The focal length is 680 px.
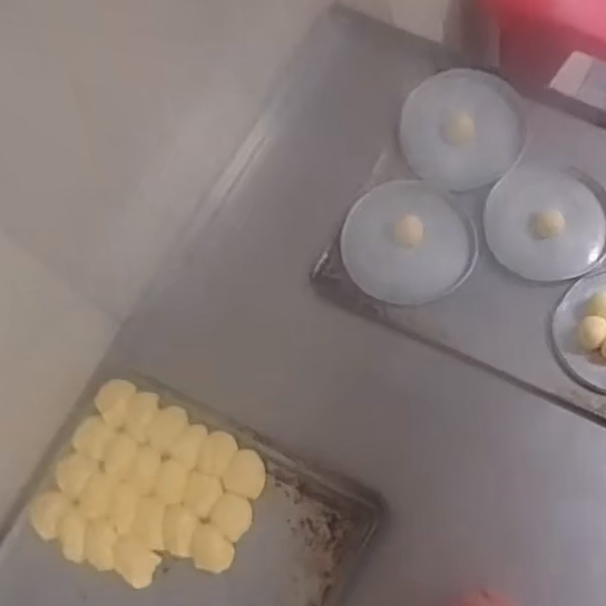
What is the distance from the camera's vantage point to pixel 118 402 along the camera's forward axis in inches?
30.66

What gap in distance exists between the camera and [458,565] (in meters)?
0.698

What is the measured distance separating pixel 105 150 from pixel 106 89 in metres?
0.053

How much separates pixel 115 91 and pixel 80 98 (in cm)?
3.8

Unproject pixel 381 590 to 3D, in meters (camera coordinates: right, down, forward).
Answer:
(0.087, 0.331, 0.736)

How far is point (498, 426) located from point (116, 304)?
1.427 feet

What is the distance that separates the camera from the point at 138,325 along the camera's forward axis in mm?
818

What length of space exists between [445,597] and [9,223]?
550 mm

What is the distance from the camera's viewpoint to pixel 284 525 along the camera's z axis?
699 mm

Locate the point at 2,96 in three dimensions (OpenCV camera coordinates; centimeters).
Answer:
(-22.2, -14.8, 67.0)

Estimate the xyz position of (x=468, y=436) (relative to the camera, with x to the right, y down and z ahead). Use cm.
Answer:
(18.3, 14.8, 72.3)

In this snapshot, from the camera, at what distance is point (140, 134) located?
0.785m

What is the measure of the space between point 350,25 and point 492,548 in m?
0.649

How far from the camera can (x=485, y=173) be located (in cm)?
80.2

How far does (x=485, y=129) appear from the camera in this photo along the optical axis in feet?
2.697

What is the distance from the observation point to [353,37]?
0.915m

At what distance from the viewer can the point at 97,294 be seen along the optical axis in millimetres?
805

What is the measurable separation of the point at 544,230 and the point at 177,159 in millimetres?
398
